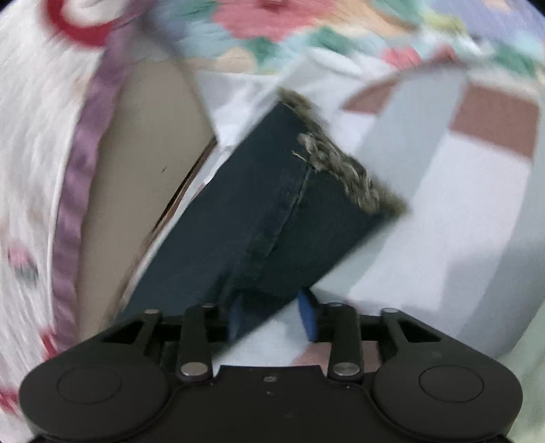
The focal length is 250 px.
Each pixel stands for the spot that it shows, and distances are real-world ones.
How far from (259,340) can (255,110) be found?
0.819 feet

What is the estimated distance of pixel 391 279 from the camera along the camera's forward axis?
0.12 meters

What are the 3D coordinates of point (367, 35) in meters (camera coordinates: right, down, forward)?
(0.098, -0.194, 0.199)

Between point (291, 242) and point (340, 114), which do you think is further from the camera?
point (340, 114)

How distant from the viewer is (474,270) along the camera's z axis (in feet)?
0.31

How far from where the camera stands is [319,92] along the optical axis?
23.7 centimetres

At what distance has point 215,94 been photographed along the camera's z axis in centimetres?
32.3

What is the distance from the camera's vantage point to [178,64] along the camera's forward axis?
29.7 centimetres

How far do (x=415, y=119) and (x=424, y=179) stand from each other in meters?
0.05

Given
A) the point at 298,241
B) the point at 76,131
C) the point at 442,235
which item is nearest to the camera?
the point at 442,235

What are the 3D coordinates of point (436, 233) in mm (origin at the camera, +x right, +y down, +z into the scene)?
(89, 5, 118)

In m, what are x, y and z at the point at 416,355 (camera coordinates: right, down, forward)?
(0.041, 0.037, 0.056)

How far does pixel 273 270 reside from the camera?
15.2 cm

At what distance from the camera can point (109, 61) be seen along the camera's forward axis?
223 mm

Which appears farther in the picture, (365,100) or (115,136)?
(115,136)

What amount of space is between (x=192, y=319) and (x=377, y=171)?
144 mm

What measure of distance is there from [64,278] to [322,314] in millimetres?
446

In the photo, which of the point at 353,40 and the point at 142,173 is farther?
the point at 142,173

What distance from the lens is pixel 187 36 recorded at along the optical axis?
25.8 centimetres

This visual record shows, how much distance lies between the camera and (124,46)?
223 mm

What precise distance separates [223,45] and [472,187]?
0.31 meters

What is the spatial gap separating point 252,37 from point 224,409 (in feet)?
1.16

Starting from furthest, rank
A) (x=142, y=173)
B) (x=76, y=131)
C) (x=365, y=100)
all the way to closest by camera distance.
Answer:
(x=142, y=173) > (x=76, y=131) > (x=365, y=100)
